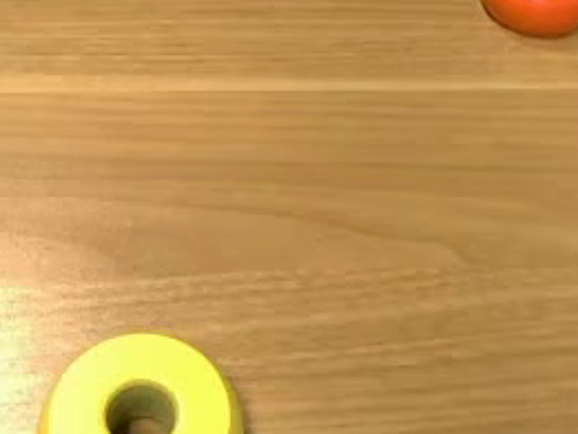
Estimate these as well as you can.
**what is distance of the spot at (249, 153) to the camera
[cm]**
It's roughly 28.7 cm from the lens.

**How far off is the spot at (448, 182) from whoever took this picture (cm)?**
Around 28.8 cm.

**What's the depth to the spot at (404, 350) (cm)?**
It's roughly 24.6 cm from the lens.

